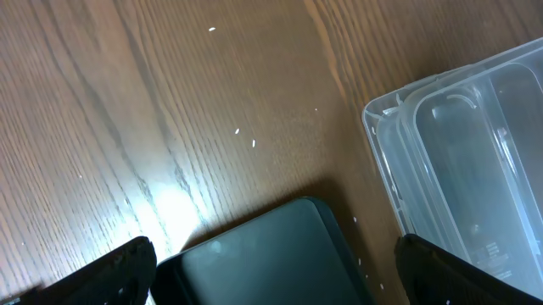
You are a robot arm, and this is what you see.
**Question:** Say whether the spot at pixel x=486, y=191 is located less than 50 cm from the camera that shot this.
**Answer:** Yes

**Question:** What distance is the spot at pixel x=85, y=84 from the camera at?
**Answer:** 29 cm

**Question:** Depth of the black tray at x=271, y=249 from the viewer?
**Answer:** 29 cm

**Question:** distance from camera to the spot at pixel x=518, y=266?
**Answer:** 29 cm

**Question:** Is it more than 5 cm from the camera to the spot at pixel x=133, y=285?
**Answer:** Yes

